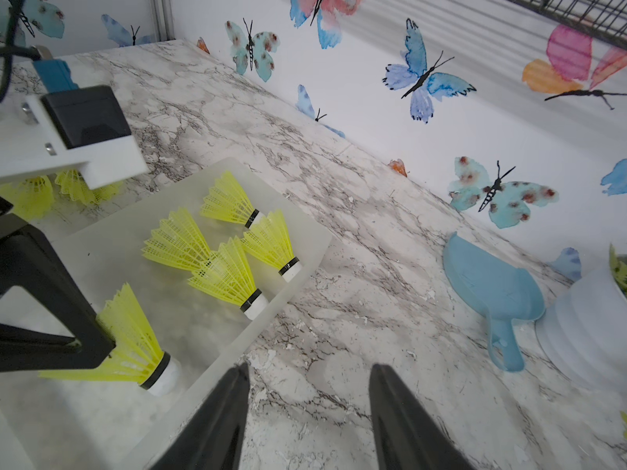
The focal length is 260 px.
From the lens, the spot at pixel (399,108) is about 18.3 inches away.
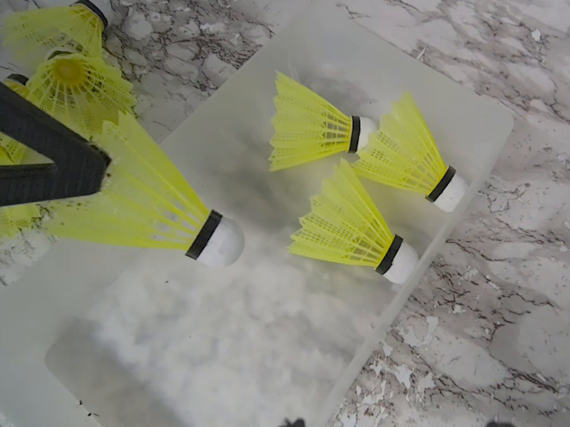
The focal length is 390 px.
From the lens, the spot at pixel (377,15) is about 13.8 inches away.
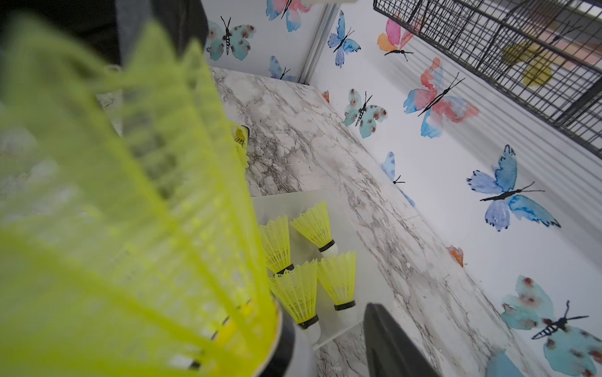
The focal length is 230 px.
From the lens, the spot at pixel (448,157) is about 18.7 inches away.
